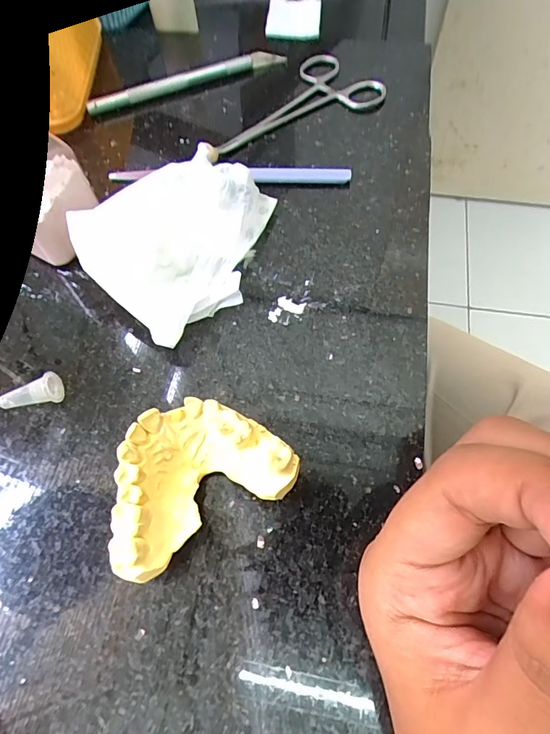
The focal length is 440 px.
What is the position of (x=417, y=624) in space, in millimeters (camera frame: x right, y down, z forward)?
(36, 65, 110)

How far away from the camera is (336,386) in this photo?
7.67 inches

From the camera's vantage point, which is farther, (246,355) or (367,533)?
(246,355)

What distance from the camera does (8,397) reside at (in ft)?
0.626

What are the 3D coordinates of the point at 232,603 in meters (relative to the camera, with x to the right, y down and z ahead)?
(-0.015, 0.085, 0.158)

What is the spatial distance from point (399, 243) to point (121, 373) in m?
0.155

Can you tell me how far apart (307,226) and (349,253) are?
3.0 cm

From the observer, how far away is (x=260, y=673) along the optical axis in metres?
0.148

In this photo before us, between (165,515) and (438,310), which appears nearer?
(165,515)

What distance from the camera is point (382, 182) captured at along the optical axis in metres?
0.252

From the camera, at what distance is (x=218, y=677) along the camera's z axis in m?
0.148

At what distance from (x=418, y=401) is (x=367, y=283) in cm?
6.6

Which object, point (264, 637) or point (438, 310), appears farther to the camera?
point (438, 310)

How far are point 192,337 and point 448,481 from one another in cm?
14.1

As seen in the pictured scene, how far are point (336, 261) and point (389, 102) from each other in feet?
0.453

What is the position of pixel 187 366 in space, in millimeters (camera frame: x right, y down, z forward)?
(-41, 0, 202)

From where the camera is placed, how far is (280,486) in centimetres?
15.6

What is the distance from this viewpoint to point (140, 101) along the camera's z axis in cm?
29.1

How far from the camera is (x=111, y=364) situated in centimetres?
20.4

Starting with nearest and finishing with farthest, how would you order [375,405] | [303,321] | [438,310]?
[375,405] → [303,321] → [438,310]

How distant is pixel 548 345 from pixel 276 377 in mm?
1182

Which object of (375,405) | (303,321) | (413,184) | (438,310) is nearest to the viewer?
(375,405)

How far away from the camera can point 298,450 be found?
18.3 cm
